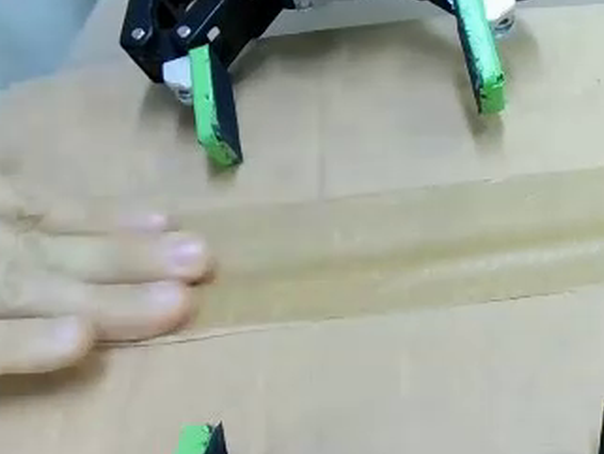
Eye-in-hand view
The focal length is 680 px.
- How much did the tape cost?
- The photo doesn't show what the tape cost, so I can't tell.
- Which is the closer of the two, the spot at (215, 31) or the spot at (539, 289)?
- The spot at (539, 289)
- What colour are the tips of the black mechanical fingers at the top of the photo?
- Bright green and black
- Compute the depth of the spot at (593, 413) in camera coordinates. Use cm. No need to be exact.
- 14 cm
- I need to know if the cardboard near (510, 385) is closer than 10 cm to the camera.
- No
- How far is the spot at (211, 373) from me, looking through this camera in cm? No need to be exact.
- 17 cm
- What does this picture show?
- A person's hand rests on a taped brown cardboard surface, with black mechanical parts that have coloured tips at the top of the view.
